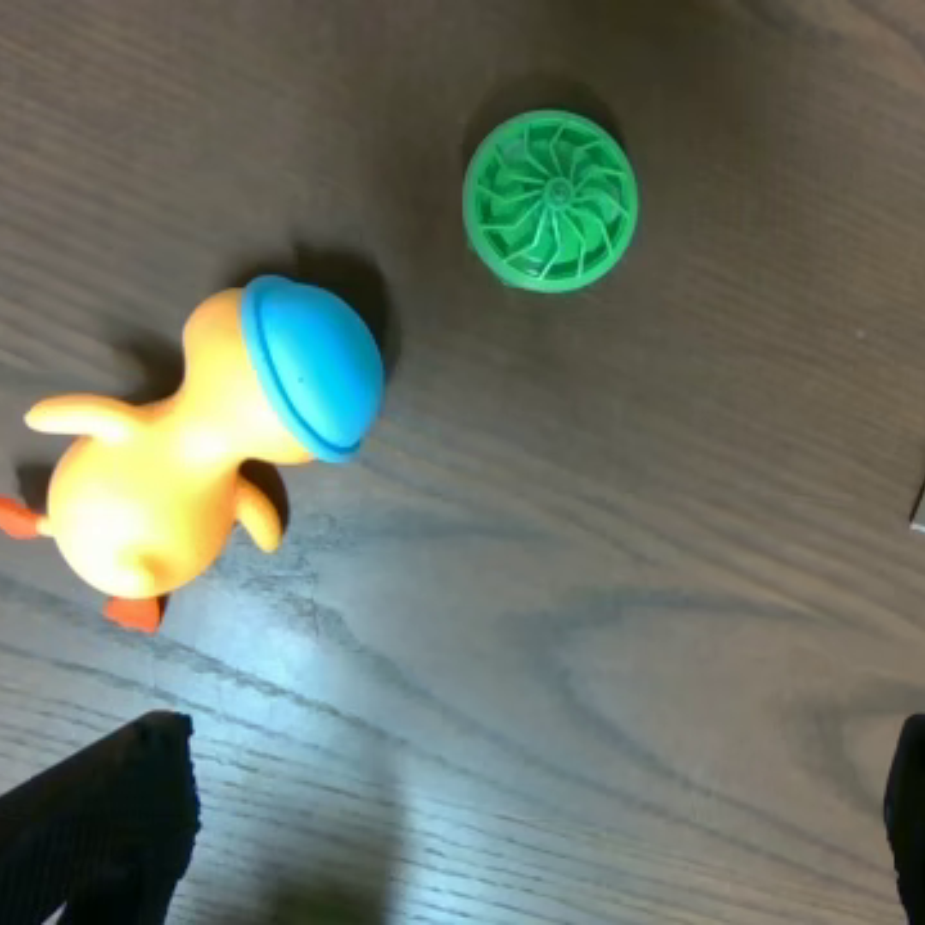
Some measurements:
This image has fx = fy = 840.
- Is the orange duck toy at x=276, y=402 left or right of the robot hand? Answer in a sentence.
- For alignment with the orange duck toy at x=276, y=402, the direction of travel is left.
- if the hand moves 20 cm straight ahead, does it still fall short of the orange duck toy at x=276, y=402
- No.
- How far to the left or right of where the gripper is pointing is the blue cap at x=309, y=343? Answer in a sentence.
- The lateral offset of the blue cap at x=309, y=343 from the gripper fingertips is 5.6 cm to the left.
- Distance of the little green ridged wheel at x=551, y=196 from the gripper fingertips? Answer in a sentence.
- The gap from the gripper tips to the little green ridged wheel at x=551, y=196 is around 18.1 cm.
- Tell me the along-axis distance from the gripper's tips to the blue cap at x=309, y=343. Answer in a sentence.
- In the pointing direction, the distance still to close between the jaws and the blue cap at x=309, y=343 is 13.7 cm.
